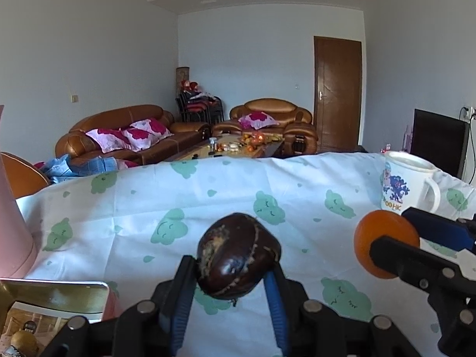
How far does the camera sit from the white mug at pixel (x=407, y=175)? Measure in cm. About 28.5cm.
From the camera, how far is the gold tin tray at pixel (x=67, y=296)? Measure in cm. About 15.7cm.
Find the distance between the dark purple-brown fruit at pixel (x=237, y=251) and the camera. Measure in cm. About 10.0cm.
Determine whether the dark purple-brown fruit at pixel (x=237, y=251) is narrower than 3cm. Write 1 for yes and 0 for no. 0
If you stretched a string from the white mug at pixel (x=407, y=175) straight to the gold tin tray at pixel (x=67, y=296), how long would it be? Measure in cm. About 44.7cm.
